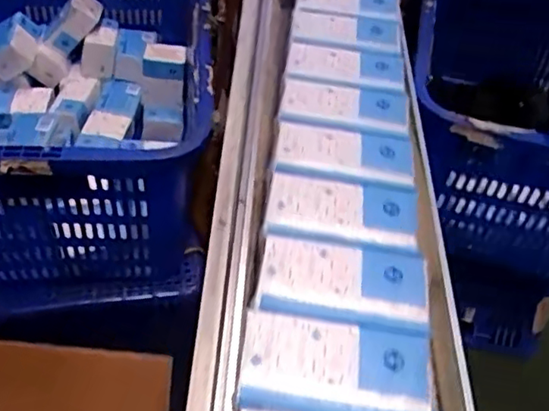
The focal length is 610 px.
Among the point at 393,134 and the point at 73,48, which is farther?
the point at 73,48

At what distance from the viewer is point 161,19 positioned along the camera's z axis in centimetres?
134.4

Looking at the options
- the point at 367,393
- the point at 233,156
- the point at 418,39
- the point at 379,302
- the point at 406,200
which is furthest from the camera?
the point at 418,39

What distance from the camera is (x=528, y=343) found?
59.50 inches

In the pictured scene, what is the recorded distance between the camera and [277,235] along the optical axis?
458 millimetres

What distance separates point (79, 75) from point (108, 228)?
0.517m

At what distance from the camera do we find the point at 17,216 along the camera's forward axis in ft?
3.046

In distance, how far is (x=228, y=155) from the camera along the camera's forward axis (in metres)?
0.619

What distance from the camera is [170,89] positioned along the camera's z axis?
1291 mm

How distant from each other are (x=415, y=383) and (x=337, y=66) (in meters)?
0.342

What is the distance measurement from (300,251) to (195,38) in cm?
71.1

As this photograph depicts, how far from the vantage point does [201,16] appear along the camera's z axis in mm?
1057

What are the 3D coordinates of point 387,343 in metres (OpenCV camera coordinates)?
(0.073, 0.088, 0.403)

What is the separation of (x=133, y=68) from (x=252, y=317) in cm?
101.2

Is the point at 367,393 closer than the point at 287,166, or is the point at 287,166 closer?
the point at 367,393

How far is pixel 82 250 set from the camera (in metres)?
1.015

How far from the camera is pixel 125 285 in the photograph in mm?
1109

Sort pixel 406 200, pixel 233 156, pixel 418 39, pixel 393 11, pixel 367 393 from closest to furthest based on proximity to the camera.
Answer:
1. pixel 367 393
2. pixel 406 200
3. pixel 233 156
4. pixel 393 11
5. pixel 418 39

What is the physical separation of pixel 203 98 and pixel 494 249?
0.649 metres

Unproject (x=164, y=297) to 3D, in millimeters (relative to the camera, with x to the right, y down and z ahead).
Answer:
(-200, 166, 1117)

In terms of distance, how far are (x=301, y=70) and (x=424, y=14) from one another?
705 millimetres

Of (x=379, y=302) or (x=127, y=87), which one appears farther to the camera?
(x=127, y=87)

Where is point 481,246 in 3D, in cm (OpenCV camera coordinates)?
(40.0, 7.7, 119.1)
